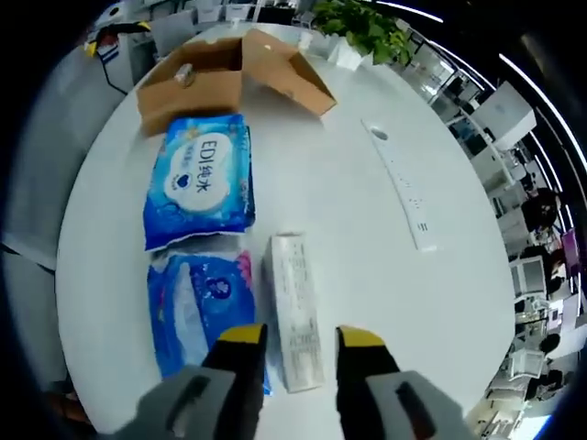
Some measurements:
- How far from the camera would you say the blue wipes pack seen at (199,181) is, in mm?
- The depth is 170 mm.
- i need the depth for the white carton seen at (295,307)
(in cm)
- That's 12.7 cm.
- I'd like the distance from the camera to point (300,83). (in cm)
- Looks like 21.2 cm.
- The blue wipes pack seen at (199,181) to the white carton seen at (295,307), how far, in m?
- I get 0.150 m.
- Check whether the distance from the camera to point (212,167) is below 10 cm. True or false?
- false
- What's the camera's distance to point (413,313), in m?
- That's 0.220 m.
